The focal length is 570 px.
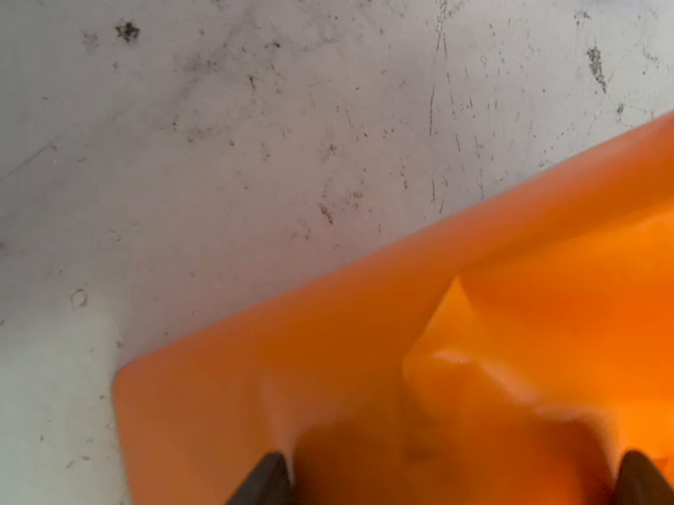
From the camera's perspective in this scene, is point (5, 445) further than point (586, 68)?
No

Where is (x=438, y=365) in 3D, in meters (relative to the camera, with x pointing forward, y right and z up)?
(0.079, 0.014, -0.014)

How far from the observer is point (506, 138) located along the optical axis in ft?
0.876

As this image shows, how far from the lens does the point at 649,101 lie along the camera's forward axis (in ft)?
1.130

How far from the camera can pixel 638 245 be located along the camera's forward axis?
0.076 metres

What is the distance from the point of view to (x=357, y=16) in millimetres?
222

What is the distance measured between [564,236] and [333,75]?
0.154 meters

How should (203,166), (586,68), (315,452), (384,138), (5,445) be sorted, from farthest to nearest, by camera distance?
(586,68)
(384,138)
(203,166)
(5,445)
(315,452)

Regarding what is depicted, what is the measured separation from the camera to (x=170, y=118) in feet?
0.611

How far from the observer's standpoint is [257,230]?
0.201m

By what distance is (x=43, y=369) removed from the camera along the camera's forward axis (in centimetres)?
17.2

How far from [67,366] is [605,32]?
0.315 m

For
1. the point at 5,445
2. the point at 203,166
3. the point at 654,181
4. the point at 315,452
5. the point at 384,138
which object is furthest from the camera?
the point at 384,138

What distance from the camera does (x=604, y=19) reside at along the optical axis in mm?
319

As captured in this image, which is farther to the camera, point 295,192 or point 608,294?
point 295,192

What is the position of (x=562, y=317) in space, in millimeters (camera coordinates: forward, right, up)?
(82, 34, -9)

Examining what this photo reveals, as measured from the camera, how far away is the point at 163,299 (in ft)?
0.613

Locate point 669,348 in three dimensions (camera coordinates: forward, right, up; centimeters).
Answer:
(8.4, 5.2, -1.4)

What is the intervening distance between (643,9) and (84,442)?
381mm

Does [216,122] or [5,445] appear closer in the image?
[5,445]

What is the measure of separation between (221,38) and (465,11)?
0.397 feet

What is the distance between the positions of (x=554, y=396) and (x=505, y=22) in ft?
0.759

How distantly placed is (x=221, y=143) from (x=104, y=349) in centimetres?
6.4
